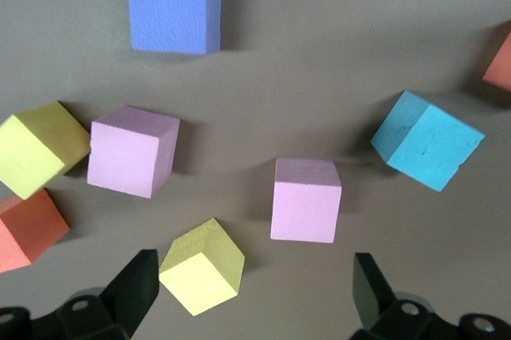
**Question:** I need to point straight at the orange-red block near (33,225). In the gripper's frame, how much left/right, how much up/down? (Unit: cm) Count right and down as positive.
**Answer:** -24.5, 3.9

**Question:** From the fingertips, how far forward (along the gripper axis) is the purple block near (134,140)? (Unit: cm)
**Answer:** 12.7

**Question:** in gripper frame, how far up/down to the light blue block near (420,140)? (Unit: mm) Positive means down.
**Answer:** -55

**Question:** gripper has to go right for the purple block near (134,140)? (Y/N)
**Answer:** N.

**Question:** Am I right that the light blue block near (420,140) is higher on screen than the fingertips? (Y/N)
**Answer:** Y.

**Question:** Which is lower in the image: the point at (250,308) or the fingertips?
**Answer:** The point at (250,308).

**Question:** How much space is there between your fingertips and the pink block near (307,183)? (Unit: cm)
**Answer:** 13.8

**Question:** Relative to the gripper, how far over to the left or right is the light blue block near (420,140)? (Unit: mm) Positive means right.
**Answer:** 131

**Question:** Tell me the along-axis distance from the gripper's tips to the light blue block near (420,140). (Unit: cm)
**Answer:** 12.1

